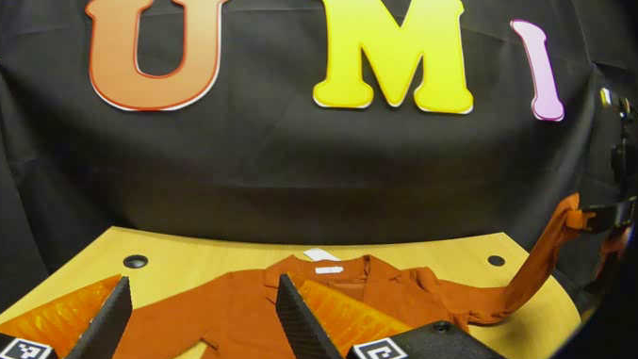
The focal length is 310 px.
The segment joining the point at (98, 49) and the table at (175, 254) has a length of 55.5 cm.
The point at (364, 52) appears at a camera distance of 53.9 cm.
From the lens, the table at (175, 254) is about 59.8 cm away.
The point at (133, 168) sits 55.1 cm from the camera.
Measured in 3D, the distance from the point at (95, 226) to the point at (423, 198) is 82.8 cm.
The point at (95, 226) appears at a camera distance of 62.4 cm.
